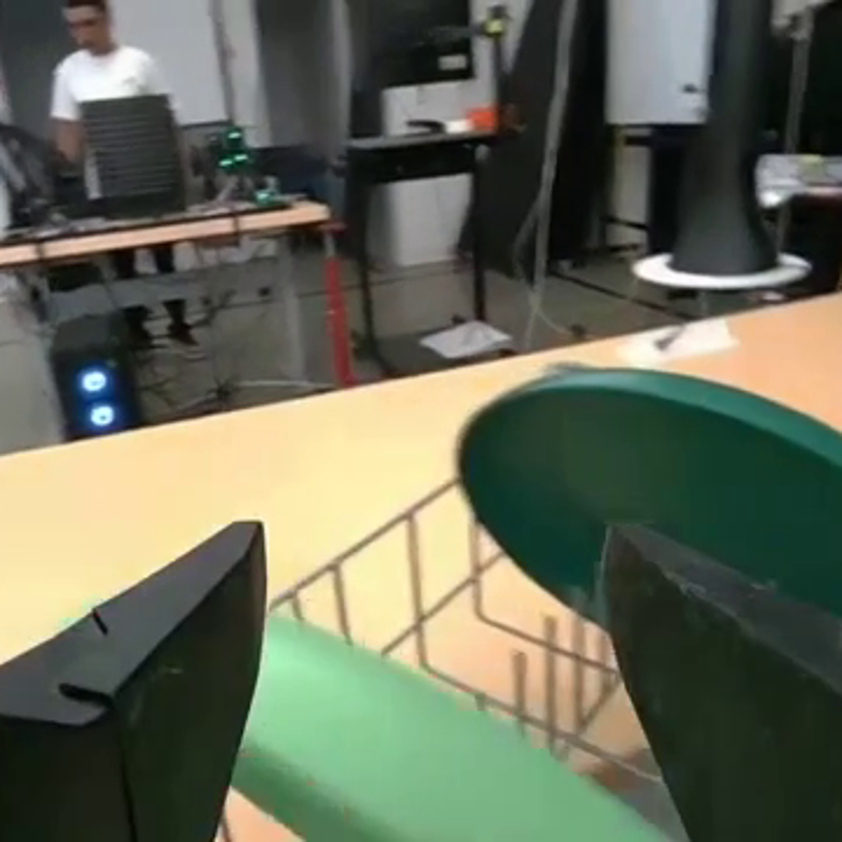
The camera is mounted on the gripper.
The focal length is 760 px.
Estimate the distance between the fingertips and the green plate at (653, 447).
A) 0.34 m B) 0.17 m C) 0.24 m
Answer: C
